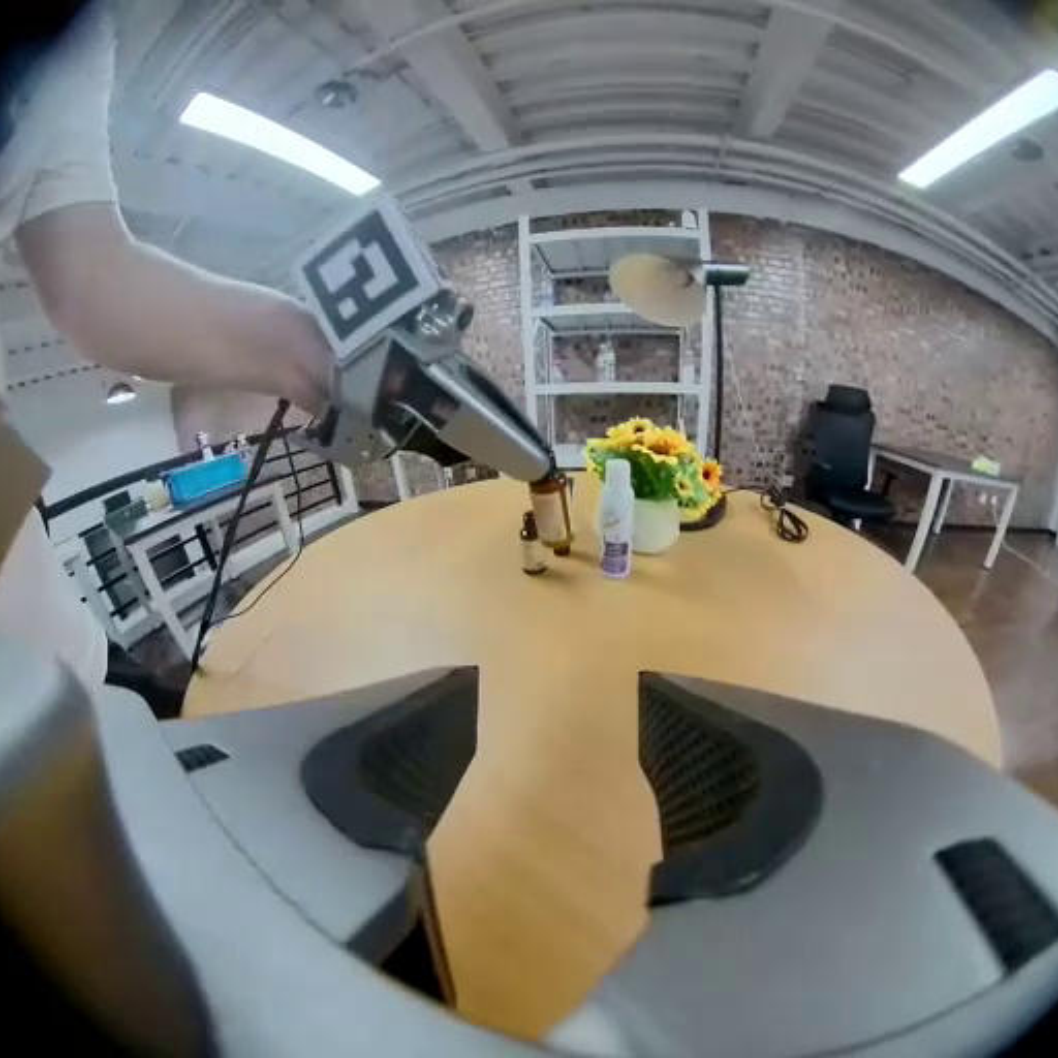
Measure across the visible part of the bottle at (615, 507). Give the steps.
Actual size ≈ 14.0 cm
Edge pixels: (611, 577), (619, 460)
Size in pixels = √((619 − 611)² + (577 − 460)²) = 117 px
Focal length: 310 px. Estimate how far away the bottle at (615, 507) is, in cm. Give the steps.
Distance from the camera = focal length × actual size / size in pixels = 310 × 14.0 / 117 = 37.1 cm
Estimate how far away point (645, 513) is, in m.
0.410
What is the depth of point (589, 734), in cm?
18.9
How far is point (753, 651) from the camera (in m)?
0.244
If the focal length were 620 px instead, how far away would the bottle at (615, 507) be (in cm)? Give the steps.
Distance from the camera = focal length × actual size / size in pixels = 620 × 14.0 / 117 = 74.2 cm
